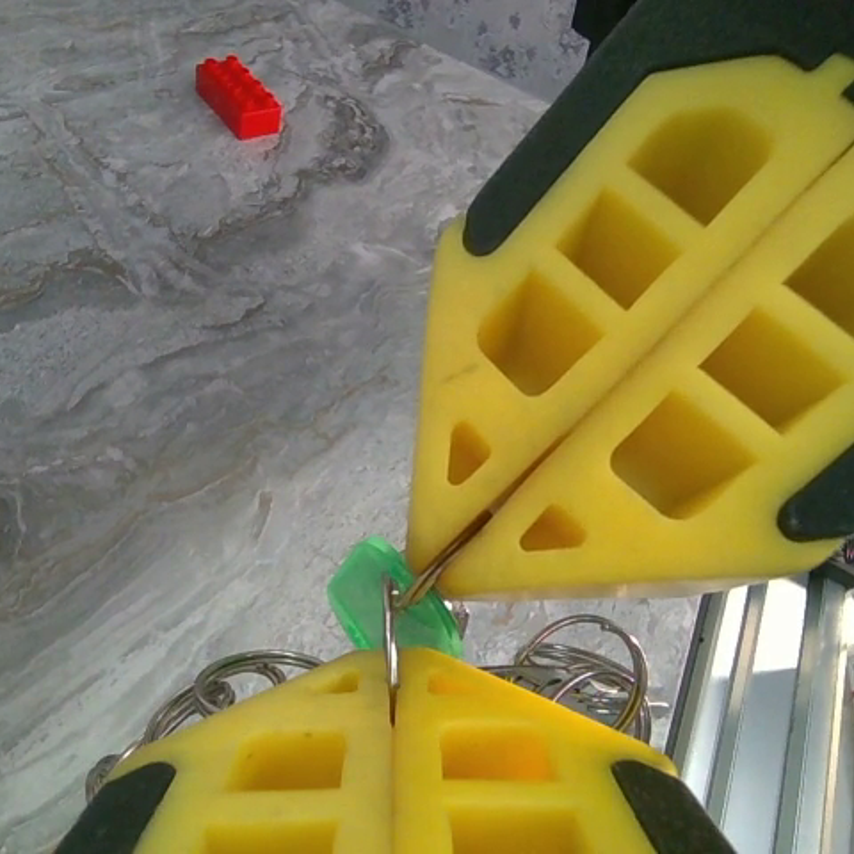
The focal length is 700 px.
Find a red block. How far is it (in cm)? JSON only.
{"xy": [233, 93], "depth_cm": 46.2}
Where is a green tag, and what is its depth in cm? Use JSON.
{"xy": [427, 623], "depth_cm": 9.7}
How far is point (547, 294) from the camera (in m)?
0.074
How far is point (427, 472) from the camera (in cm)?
7.6
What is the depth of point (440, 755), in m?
0.066
